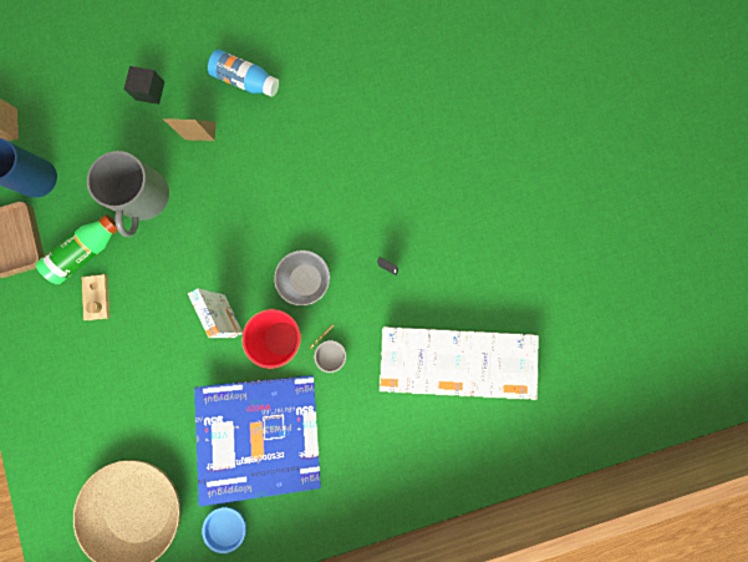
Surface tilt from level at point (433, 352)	0 deg
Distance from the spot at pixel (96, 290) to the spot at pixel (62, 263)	64 millimeters
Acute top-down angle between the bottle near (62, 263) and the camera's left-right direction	40 deg
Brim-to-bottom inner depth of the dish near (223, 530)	13 millimeters
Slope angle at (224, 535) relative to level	0 deg
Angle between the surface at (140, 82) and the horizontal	0 deg
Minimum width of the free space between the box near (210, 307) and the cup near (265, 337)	22 millimeters
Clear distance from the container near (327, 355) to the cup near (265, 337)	27 millimeters
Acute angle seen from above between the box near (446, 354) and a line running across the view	3 deg
